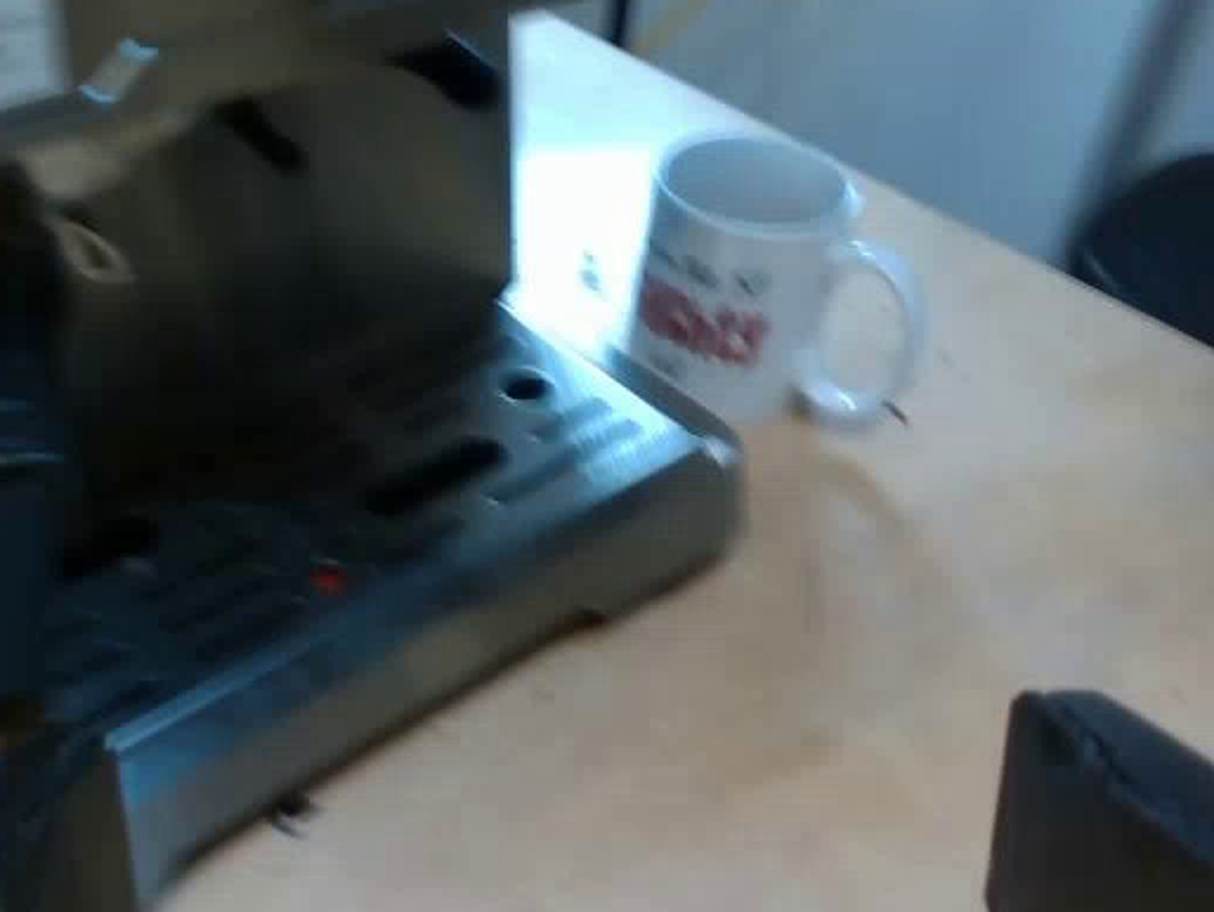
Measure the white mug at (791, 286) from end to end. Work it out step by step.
Physical span ≈ 11.0 cm
Endpoints: (643, 260), (924, 310)
Span in pixels = √((924 − 643)² + (310 − 260)²) = 285 px
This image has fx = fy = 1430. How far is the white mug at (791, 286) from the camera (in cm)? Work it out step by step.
Depth = focal length × physical span / span in pixels = 1430 × 11.0 / 285 = 55.2 cm
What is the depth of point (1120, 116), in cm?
132.2
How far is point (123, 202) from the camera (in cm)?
40.8
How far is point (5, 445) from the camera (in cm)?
24.3
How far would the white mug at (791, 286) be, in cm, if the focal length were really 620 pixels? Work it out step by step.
Depth = focal length × physical span / span in pixels = 620 × 11.0 / 285 = 23.9 cm
